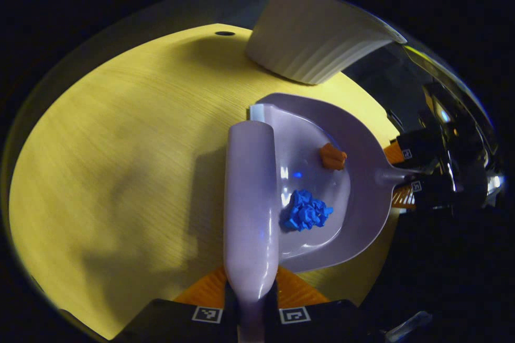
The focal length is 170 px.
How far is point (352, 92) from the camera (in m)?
0.302
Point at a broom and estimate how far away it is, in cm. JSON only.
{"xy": [251, 201], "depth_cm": 10.8}
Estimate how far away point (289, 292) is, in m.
0.087
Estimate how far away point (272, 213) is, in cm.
10.9
